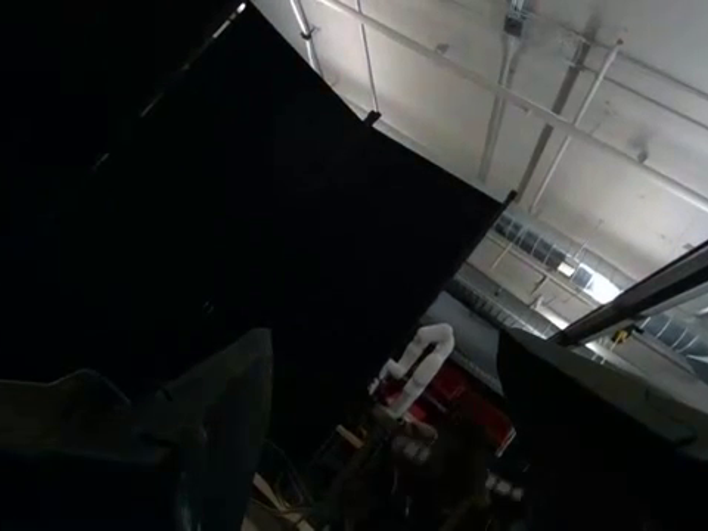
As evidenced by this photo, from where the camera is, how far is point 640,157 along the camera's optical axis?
2.581m

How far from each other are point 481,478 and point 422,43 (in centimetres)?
289.0

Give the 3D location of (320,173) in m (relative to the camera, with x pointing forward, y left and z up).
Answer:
(1.455, 0.101, 0.280)

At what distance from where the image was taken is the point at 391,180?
56.81 inches

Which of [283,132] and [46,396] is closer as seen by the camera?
[46,396]

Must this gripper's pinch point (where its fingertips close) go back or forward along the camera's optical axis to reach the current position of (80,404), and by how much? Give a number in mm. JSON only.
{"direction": "forward", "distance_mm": 414}

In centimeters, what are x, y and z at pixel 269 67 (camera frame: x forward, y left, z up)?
(140.6, 25.0, 58.5)

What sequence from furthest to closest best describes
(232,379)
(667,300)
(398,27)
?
(398,27)
(667,300)
(232,379)

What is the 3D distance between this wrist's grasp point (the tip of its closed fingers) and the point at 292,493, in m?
0.749

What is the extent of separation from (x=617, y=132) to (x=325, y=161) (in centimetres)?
189.0

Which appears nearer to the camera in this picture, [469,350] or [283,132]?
[283,132]

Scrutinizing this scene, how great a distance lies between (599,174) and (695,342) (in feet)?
4.409

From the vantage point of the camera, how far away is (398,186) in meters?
1.439

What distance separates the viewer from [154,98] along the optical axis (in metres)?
1.315

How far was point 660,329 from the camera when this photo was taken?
3.258 meters

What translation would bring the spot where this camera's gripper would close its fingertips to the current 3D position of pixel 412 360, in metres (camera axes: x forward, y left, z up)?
(2.743, -0.338, -0.548)

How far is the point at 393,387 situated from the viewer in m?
2.926

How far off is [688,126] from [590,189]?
845mm

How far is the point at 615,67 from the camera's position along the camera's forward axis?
7.373ft

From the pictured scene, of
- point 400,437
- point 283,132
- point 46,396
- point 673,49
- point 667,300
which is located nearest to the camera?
point 46,396

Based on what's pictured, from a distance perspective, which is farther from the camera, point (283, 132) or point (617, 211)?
point (617, 211)

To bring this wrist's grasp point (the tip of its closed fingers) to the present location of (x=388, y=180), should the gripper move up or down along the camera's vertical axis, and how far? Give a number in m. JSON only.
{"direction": "up", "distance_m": 0.275}

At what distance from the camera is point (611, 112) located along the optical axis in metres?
2.475

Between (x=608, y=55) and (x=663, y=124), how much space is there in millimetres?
457

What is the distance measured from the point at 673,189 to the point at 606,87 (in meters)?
0.660

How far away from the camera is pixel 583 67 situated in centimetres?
234.5

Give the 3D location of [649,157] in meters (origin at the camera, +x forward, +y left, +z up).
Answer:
(2.537, -1.566, 0.574)
